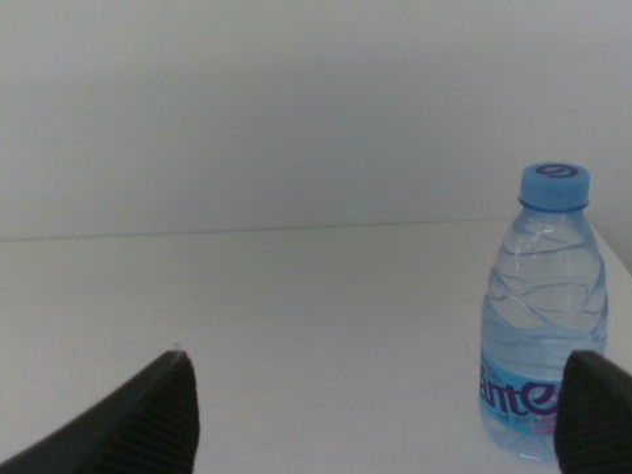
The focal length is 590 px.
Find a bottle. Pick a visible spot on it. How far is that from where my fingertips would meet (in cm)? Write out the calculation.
Where the fingertips would meet: at (379, 394), depth ≈ 11.9 cm
Bottle: at (544, 311), depth ≈ 29.1 cm
Forward = object depth - fingertip depth = 29.1 - 11.9 = 17.2 cm
Right of the fingertips ≈ 9.0 cm
Down from the fingertips ≈ 0.5 cm
Distance = sqrt(forward^2 + right^2 + down^2) = sqrt(17.2^2 + 9.0^2 + 0.5^2) = 19.4 cm
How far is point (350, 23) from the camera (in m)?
0.558
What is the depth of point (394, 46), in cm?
56.7
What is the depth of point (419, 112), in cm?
59.4
